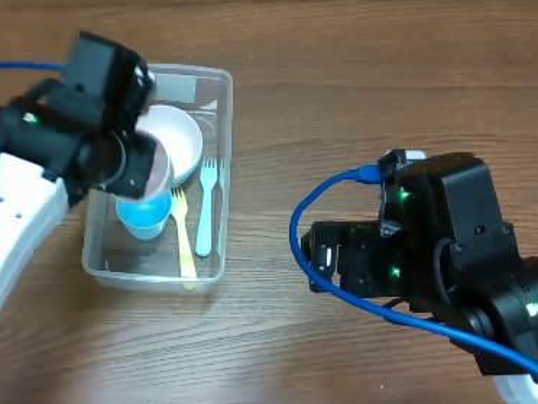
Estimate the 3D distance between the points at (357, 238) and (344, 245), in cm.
1.3
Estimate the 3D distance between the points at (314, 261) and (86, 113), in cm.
24.1
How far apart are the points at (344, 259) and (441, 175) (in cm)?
14.6
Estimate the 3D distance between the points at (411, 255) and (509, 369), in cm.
13.5
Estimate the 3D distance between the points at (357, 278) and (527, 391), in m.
0.190
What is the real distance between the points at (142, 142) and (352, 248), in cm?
23.1
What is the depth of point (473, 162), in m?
0.462
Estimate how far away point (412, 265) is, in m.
0.528
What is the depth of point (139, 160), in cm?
66.8
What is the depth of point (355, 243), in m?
0.582
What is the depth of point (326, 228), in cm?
59.6
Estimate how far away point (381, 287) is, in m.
0.583
